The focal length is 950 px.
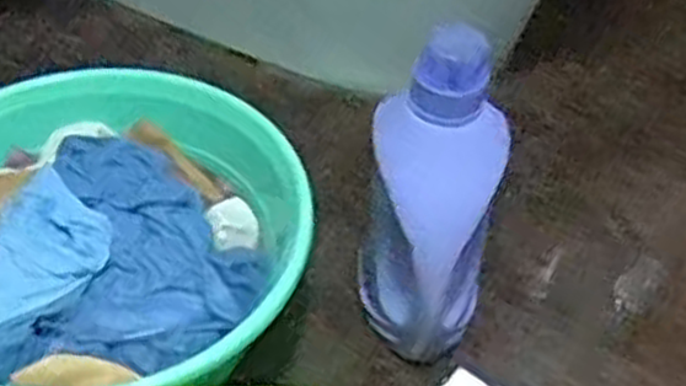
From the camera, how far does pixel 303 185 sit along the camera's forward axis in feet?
2.813

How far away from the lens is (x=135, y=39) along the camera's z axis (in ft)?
4.133

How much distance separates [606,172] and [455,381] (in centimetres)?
40.7

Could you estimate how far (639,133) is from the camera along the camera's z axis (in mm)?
1175

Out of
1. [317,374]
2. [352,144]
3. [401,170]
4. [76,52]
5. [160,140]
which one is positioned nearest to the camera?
[401,170]

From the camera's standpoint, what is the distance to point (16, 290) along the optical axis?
0.793 metres

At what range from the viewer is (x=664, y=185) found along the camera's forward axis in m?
1.124

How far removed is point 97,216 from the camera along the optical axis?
0.862m

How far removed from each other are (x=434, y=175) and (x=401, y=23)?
1.367 ft

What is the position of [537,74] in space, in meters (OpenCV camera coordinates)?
(0.237, -0.145, 1.181)

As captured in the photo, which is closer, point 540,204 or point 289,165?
point 289,165

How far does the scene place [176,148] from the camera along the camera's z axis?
965 millimetres

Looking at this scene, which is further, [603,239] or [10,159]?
[603,239]

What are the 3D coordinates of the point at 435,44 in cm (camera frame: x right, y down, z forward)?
(7.1, -11.5, 73.9)

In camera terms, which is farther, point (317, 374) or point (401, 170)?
point (317, 374)

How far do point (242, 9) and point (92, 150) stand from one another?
34.5 cm

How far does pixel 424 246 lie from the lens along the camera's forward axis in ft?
2.545

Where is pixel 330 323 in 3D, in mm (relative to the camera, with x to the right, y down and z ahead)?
(-13, 124, 912)

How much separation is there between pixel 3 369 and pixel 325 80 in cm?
61.7

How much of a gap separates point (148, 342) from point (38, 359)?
95 millimetres

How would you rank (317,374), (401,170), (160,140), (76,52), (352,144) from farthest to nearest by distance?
1. (76,52)
2. (352,144)
3. (160,140)
4. (317,374)
5. (401,170)

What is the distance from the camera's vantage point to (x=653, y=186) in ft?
3.678

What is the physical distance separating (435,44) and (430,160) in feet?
0.311
